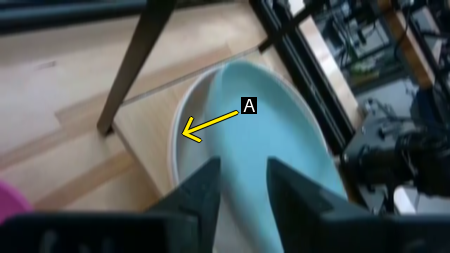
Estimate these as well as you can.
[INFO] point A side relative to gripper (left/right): left
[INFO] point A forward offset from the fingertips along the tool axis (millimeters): 74
